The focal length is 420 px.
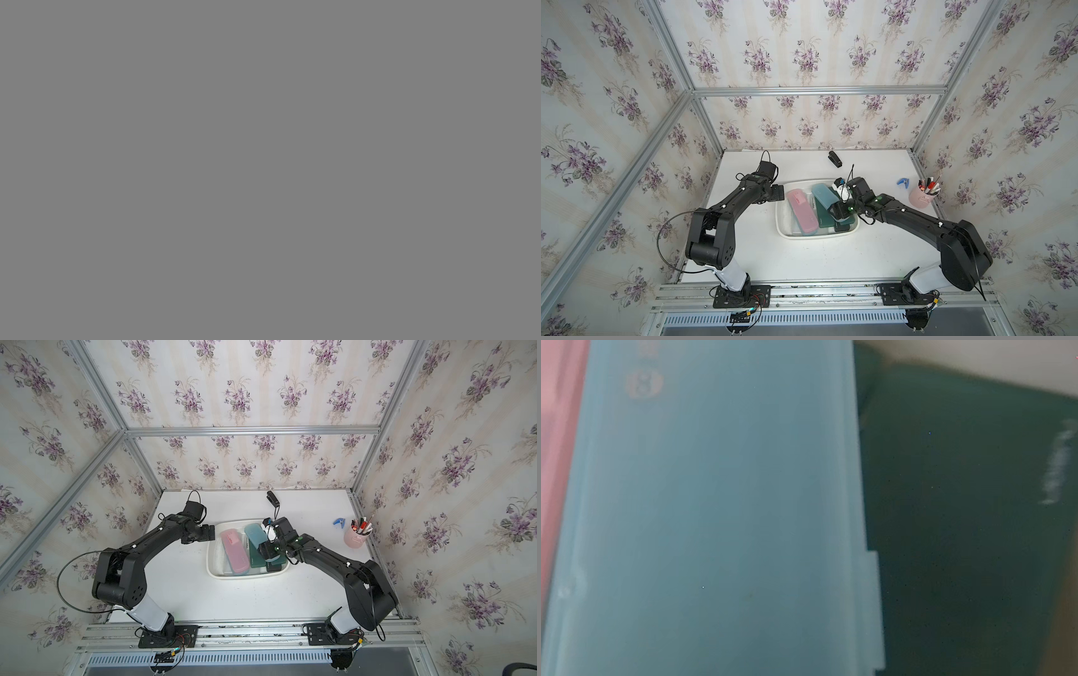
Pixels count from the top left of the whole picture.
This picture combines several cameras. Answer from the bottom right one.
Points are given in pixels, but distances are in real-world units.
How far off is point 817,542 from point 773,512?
1.3 cm

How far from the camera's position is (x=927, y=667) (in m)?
0.145

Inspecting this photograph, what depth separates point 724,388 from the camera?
11.9cm

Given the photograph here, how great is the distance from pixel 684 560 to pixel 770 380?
53 millimetres

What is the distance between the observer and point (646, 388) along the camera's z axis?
116mm

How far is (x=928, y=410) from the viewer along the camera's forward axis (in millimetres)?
165

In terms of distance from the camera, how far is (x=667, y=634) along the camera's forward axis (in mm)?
94

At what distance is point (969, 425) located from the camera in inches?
6.47

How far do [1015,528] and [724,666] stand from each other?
104mm

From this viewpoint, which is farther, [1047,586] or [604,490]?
[1047,586]

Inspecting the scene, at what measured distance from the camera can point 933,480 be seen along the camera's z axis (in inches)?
6.27

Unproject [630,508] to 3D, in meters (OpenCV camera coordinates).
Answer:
(-0.046, 0.000, 0.102)

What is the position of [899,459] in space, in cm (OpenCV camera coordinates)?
(2.7, -1.4, 16.0)

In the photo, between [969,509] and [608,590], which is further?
[969,509]

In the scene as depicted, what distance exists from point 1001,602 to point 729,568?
90 mm

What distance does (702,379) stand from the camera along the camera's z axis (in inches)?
4.70

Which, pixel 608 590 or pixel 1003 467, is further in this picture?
pixel 1003 467
